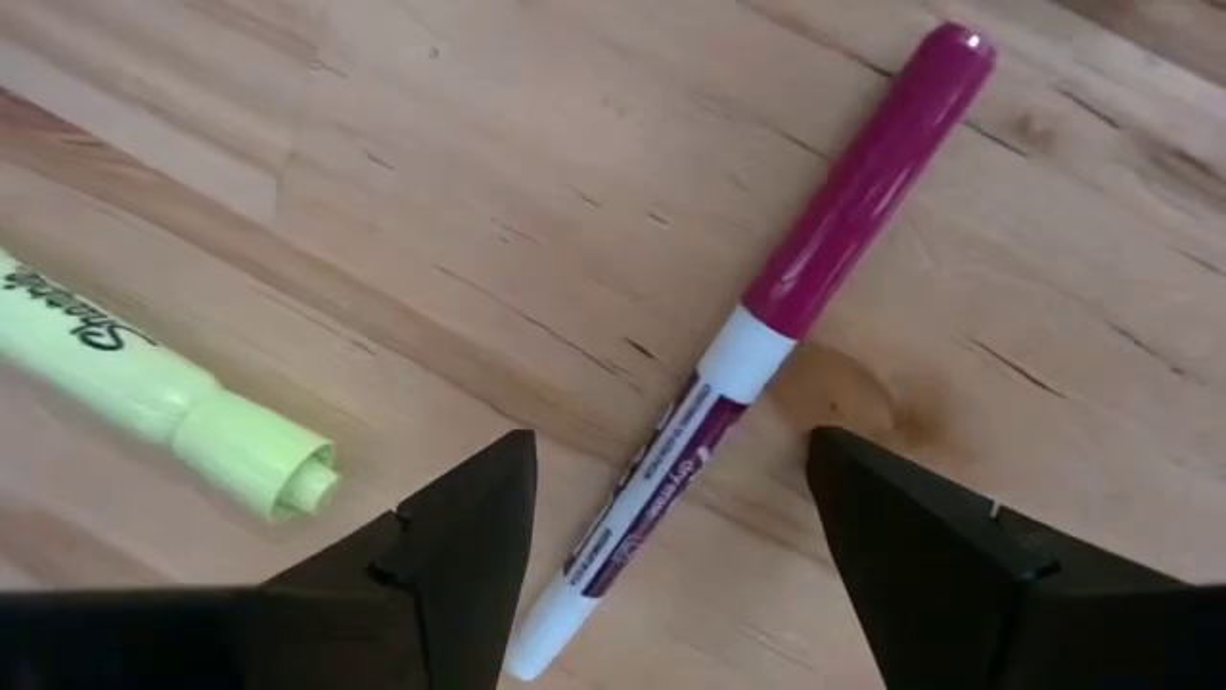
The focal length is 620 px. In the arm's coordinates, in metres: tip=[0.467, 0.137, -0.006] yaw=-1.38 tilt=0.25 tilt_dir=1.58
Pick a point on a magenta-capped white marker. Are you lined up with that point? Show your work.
Magenta-capped white marker: at (767, 349)
Where the gripper would land: (684, 450)
Error right in the picture ~ 0.013 m
Error up in the picture ~ 0.024 m
Picture right, in the arm's axes = (cos(yaw), sin(yaw)) = (cos(-1.38), sin(-1.38)) = (0.190, -0.982)
Picture up, in the arm's axes = (-sin(yaw), cos(yaw)) = (0.982, 0.190)
Move = error right * picture right + error up * picture up = 0.013 * (0.190, -0.982) + 0.024 * (0.982, 0.190) = (0.026, -0.008) m
New position = tip + move = (0.467, 0.137) + (0.026, -0.008) = (0.493, 0.129) m
Distance to move = sqrt(0.026**2 + (-0.008)**2) = 0.027 m
Lined up (within 0.02 m)? 0.027 >= 0.02, so no
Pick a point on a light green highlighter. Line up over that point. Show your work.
Light green highlighter: at (163, 391)
Where the gripper would land: (684, 450)
Error right in the picture ~ -0.092 m
Error up in the picture ~ 0.010 m
Picture right, in the arm's axes = (cos(yaw), sin(yaw)) = (cos(-1.38), sin(-1.38)) = (0.190, -0.982)
Picture up, in the arm's axes = (-sin(yaw), cos(yaw)) = (0.982, 0.190)
Move = error right * picture right + error up * picture up = -0.092 * (0.190, -0.982) + 0.010 * (0.982, 0.190) = (-0.008, 0.092) m
New position = tip + move = (0.467, 0.137) + (-0.008, 0.092) = (0.459, 0.229) m
Distance to move = sqrt((-0.008)**2 + 0.092**2) = 0.092 m
Already lined up (within 0.02 m)? 0.092 >= 0.02, so no
